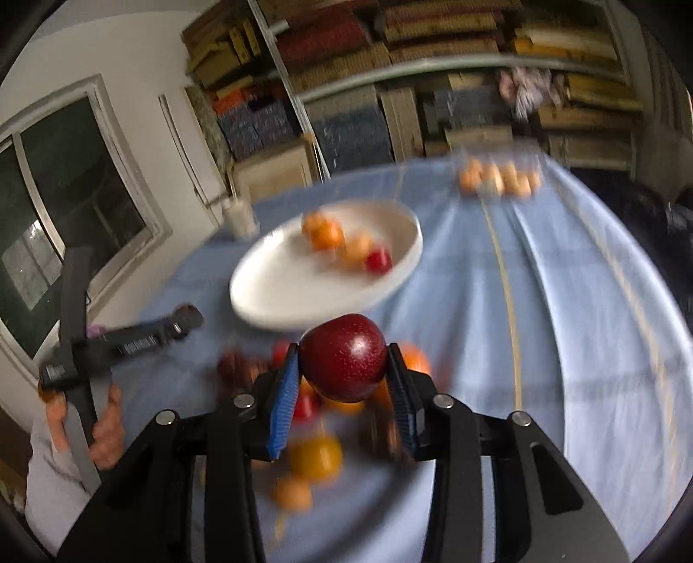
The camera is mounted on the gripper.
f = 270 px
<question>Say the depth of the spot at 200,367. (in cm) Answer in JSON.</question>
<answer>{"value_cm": 28.7}</answer>
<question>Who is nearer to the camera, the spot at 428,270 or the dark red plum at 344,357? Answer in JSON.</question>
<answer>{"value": "dark red plum at 344,357"}</answer>
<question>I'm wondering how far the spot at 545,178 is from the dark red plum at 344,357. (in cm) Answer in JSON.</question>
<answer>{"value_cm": 51.7}</answer>
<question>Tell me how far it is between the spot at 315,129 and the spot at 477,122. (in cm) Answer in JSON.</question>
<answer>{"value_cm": 85.0}</answer>
